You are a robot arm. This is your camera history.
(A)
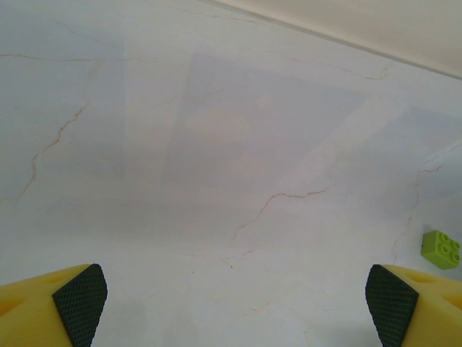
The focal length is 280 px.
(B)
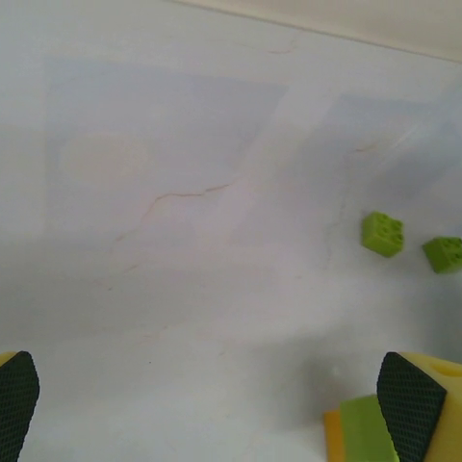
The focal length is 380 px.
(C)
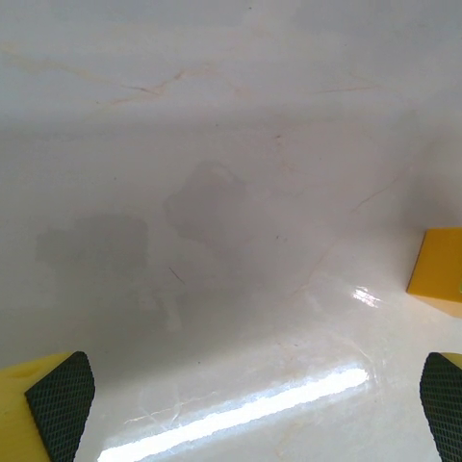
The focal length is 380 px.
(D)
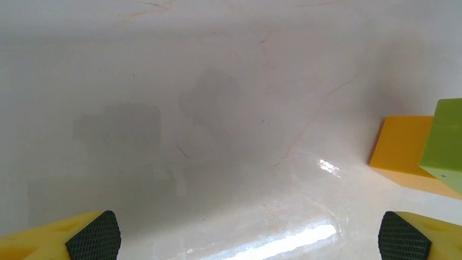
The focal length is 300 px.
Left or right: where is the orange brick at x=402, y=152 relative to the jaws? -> right
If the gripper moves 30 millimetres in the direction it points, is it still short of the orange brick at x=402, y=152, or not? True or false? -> true
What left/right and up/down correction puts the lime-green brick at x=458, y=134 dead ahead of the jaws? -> 79 millimetres to the right, then 17 millimetres up
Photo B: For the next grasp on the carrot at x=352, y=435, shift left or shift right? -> right
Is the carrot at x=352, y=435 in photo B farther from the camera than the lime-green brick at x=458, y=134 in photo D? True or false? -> true
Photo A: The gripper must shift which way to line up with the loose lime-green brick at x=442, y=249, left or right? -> right
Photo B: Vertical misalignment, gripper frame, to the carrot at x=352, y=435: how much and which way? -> 117 millimetres down
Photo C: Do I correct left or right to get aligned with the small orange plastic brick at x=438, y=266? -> right
